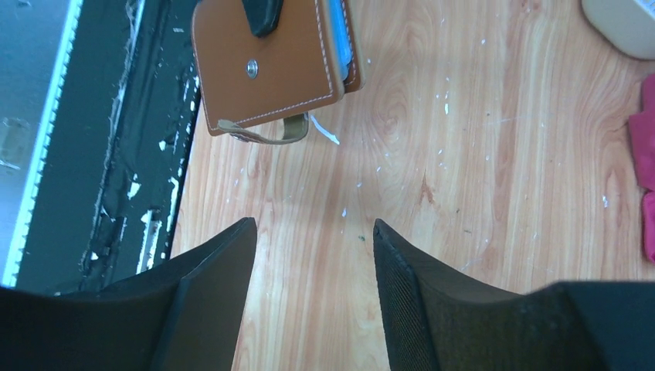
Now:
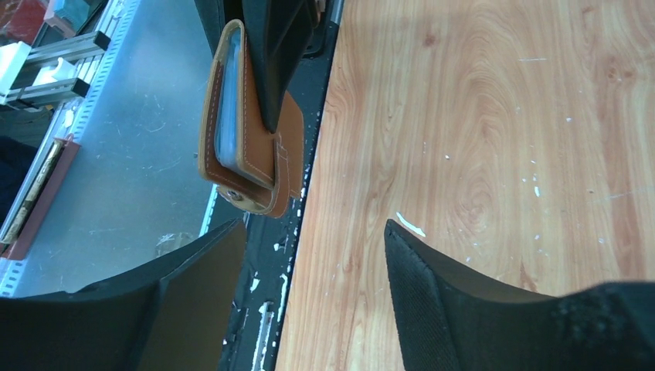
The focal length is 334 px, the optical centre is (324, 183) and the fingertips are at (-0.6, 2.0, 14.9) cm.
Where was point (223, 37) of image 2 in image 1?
out of view
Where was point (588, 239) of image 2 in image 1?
[479, 156]
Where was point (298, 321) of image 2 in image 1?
[193, 229]
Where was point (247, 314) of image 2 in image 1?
[125, 224]
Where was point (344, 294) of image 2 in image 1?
[249, 201]
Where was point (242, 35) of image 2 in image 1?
out of view
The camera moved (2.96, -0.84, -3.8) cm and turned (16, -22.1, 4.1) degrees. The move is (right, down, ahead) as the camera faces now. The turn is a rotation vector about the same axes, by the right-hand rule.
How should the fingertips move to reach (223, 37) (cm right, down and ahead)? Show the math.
Match in image 1: out of view, so can't triangulate
Depth ~ 16.0 cm
Right of the camera = (x - centre x) * depth / focal length = (223 - 324) * 16.0 / 334 = -4.8 cm
Down from the camera = (y - centre y) * depth / focal length = (37 - 183) * 16.0 / 334 = -7.0 cm
Offset = (right, down, depth) - fingertips = (-4.8, -7.0, 16.0) - (-0.6, 2.0, 14.9) = (-4.2, -9.0, 1.1) cm
Would the fingertips close on that exact spot? no
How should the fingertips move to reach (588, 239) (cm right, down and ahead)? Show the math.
Match in image 1: (479, 156)
Lens distortion: small
Without the rotation = (479, 156) rotated by (-16, 22.1, -4.1) degrees = (687, 237)
Disparity in x = 687 - 588 = 99 px
Pixels from centre = 687 - 324 = 363 px
Depth = (focal length * move right - pixels from centre * move ahead) / disparity = (334 * 2.96 - 363 * (-3.8)) / 99 = (988.64 - (-1379.4)) / 99 = 2368.04 / 99 = 23.9 cm
Right of the camera ~ 19.2 cm
Down from the camera ~ 4.1 cm
Offset = (right, down, depth) - fingertips = (19.2, 4.1, 23.9) - (-0.6, 2.0, 14.9) = (19.8, 2.1, 9.0) cm
Would the fingertips close on that exact spot? no
